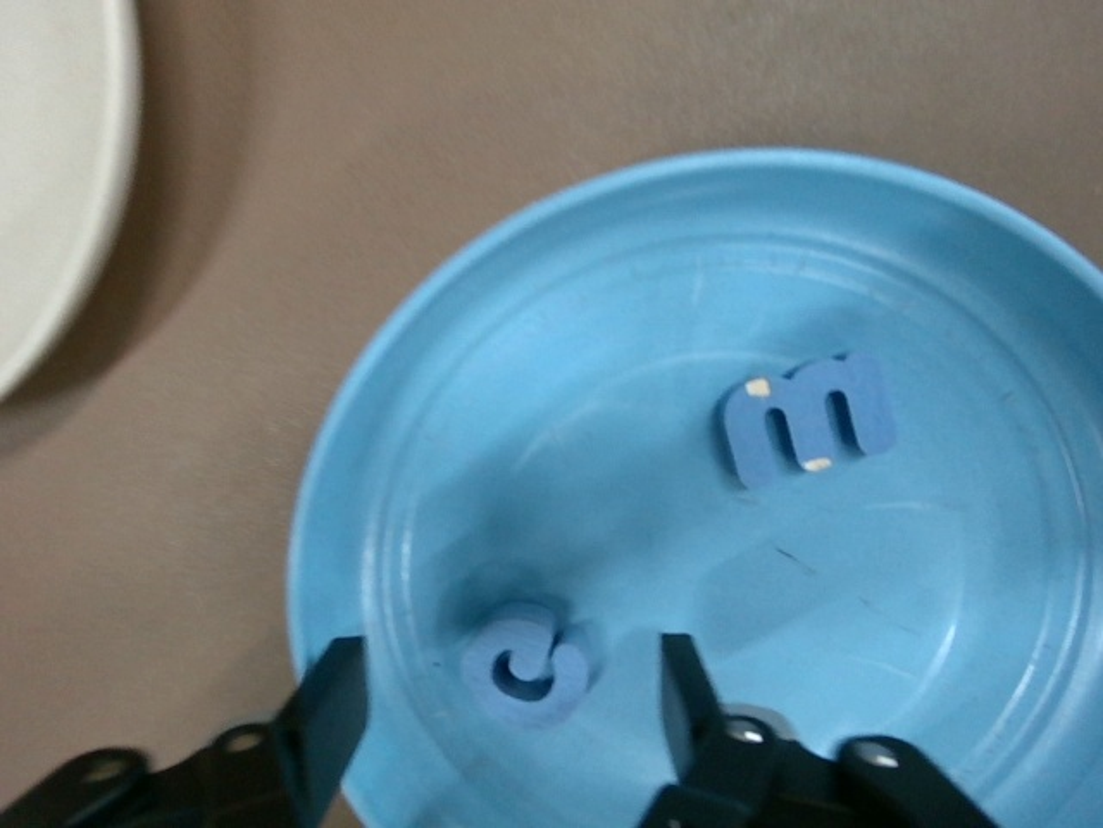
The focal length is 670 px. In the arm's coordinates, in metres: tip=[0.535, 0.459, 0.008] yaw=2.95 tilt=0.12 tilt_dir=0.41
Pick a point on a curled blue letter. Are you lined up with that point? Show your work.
Curled blue letter: pixel (526, 661)
Where the gripper would land: (512, 657)
Offset right in the picture ≈ 0.003 m
Offset up in the picture ≈ -0.001 m
Picture right, in the arm's axes = (cos(yaw), sin(yaw)) = (cos(2.95), sin(2.95)) = (-0.982, 0.190)
Picture up, in the arm's axes = (-sin(yaw), cos(yaw)) = (-0.190, -0.982)
Move = offset right × picture right + offset up × picture up = 0.003 × (-0.982, 0.190) + (-0.001) × (-0.190, -0.982) = (-0.003, 0.002) m
Target = tip + move = (0.535, 0.459) + (-0.003, 0.002) = (0.532, 0.461) m
Length of the move = √((-0.003)² + 0.002²) = 0.004 m
Lined up (within 0.02 m)? 0.004 < 0.02, so yes
